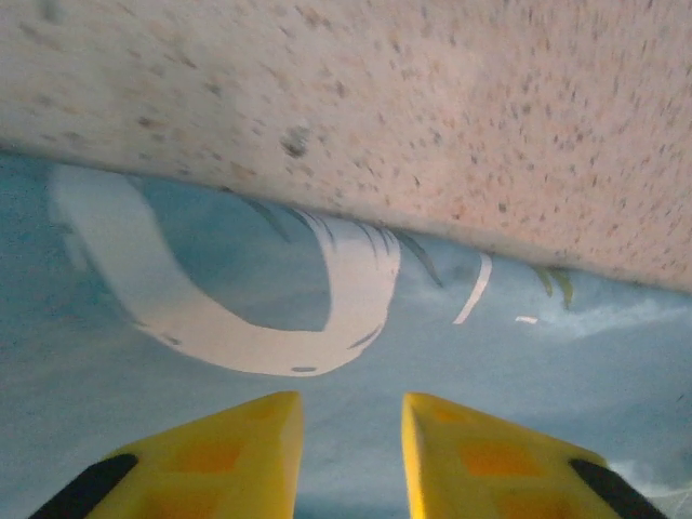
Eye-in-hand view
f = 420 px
Estimate how far from the lens pixel (689, 397) is. Tell me briefly.
About 25.0 cm from the camera.
Which is nearest the camera out of pixel (248, 450) and pixel (446, 82)? Tell me briefly.
Pixel (248, 450) is nearer the lens.
Looking at this photo, what's the depth of pixel (479, 252)? Tell me briefly.
Depth: 15.5 cm.
What distance separates pixel (245, 117) from the camera? Tell me briefly.
That's 11.5 cm.
How far does pixel (444, 377) lie from the point of view of this shot? Tell me briefly.
The camera is 17.3 cm from pixel (444, 377).
I'd like to know the distance between pixel (589, 207) and pixel (245, 117). Tell me briefly.
That's roughly 13.9 cm.
